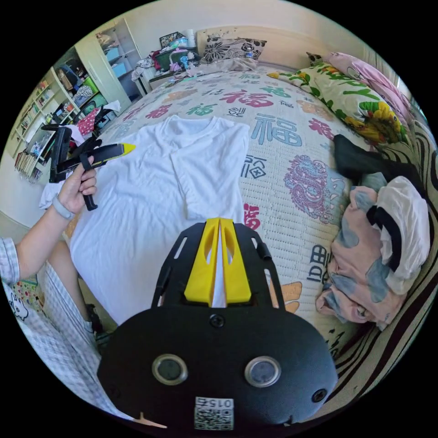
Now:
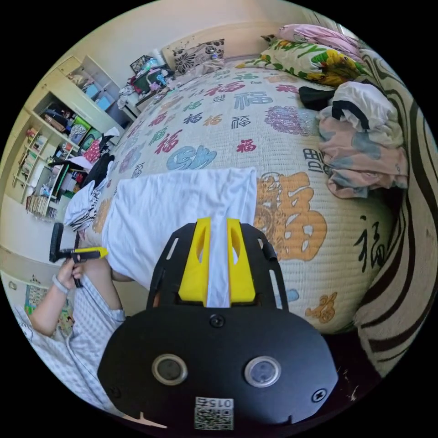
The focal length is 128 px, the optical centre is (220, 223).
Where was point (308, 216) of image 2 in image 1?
hidden
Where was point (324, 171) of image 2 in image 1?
[321, 280]
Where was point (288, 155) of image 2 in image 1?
[293, 253]
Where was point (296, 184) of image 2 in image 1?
[285, 296]
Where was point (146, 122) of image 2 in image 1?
[146, 109]
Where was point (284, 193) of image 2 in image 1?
hidden
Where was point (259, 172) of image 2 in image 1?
hidden
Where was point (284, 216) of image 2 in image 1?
hidden
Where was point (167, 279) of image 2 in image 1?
on the gripper
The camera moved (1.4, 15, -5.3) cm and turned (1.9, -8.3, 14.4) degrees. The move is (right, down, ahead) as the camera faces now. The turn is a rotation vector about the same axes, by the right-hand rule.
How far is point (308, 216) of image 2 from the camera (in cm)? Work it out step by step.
Match in image 1: hidden, so can't triangulate
Estimated depth: about 17.2 cm
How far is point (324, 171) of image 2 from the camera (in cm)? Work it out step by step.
Match in image 1: (321, 280)
Lens distortion: too large to triangulate
Estimated depth: about 18.2 cm
